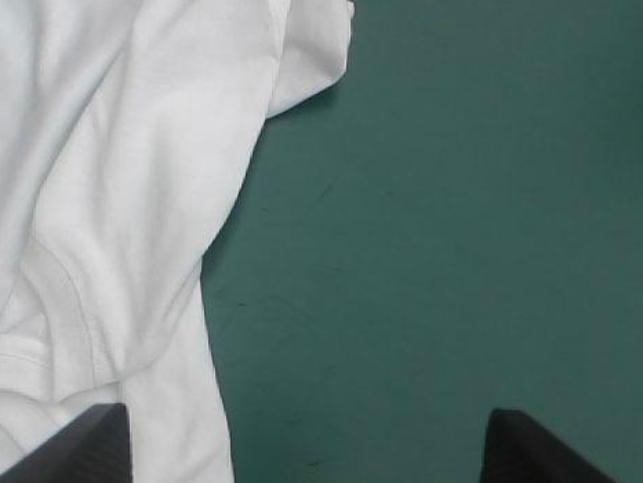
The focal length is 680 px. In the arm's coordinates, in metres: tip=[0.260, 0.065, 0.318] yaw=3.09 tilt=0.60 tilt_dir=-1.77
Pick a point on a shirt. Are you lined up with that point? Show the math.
Shirt: pixel (28, 184)
Spot straight below the gripper: (253, 441)
Gap right in the picture ≈ -0.124 m
Gap up in the picture ≈ 0.131 m
Picture right, in the arm's axes = (cos(yaw), sin(yaw)) = (cos(3.09), sin(3.09)) = (-0.999, 0.052)
Picture up, in the arm's axes = (-sin(yaw), cos(yaw)) = (-0.052, -0.999)
Move = gap right × picture right + gap up × picture up = -0.124 × (-0.999, 0.052) + 0.131 × (-0.052, -0.999) = (0.117, -0.137) m
New position = tip + move = (0.260, 0.065) + (0.117, -0.137) = (0.377, -0.072) m
Length of the move = √(0.117² + (-0.137)²) = 0.180 m
Lined up (within 0.02 m)? 0.180 ≥ 0.02, so no
